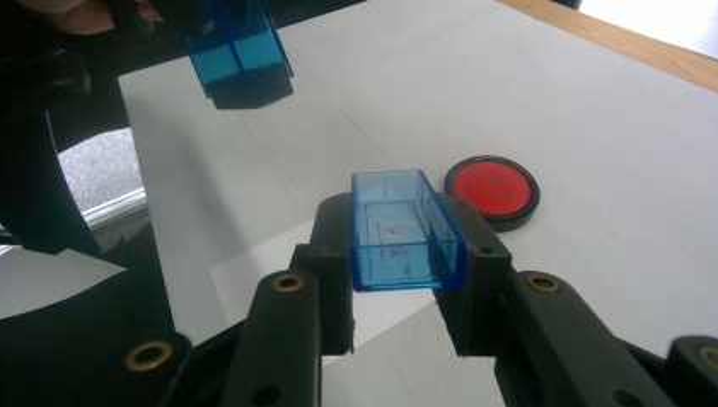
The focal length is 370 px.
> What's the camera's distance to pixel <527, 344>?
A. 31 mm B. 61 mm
B.
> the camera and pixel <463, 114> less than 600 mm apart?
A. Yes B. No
A.
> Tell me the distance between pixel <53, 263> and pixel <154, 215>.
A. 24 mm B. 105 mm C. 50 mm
B.
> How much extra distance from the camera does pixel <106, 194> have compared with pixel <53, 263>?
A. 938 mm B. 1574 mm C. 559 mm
A.
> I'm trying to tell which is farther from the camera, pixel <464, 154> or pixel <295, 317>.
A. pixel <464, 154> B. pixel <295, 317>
A.
